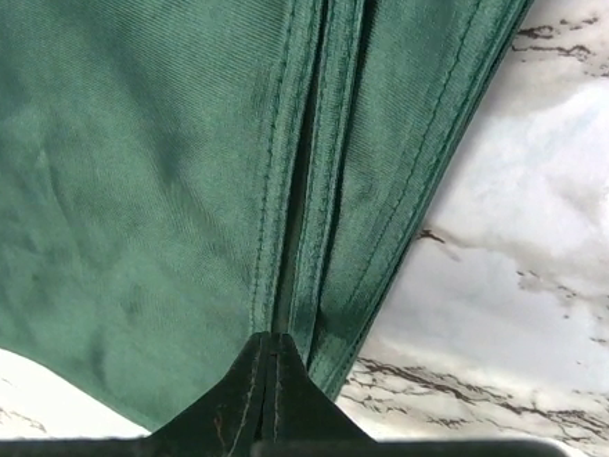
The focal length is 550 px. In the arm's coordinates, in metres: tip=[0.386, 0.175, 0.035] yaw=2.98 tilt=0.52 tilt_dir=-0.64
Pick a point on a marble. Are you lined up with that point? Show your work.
Marble: pixel (557, 312)
Where the gripper would land: (290, 322)
Offset right in the picture ≈ 0.066 m
Offset up in the picture ≈ 0.024 m
Picture right, in the arm's axes = (cos(yaw), sin(yaw)) = (cos(2.98), sin(2.98)) = (-0.987, 0.161)
Picture up, in the arm's axes = (-sin(yaw), cos(yaw)) = (-0.161, -0.987)
Move = offset right × picture right + offset up × picture up = 0.066 × (-0.987, 0.161) + 0.024 × (-0.161, -0.987) = (-0.069, -0.013) m
Target = tip + move = (0.386, 0.175) + (-0.069, -0.013) = (0.317, 0.162) m
Distance to move = √((-0.069)² + (-0.013)²) = 0.070 m
Lined up (within 0.02 m)? 0.070 ≥ 0.02, so no
